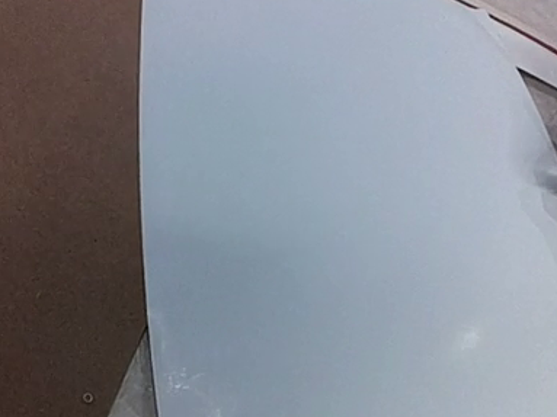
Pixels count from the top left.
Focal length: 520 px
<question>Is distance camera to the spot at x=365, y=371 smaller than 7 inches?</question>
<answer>no</answer>
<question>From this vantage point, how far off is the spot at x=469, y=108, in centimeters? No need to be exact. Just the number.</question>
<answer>37</answer>
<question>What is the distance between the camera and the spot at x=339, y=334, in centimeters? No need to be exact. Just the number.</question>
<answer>26</answer>
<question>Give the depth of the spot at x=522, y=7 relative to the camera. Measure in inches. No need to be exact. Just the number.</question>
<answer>20</answer>
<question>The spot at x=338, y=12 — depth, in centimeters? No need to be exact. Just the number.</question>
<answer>37</answer>
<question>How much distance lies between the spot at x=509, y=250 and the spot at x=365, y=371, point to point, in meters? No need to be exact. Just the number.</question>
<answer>0.14</answer>
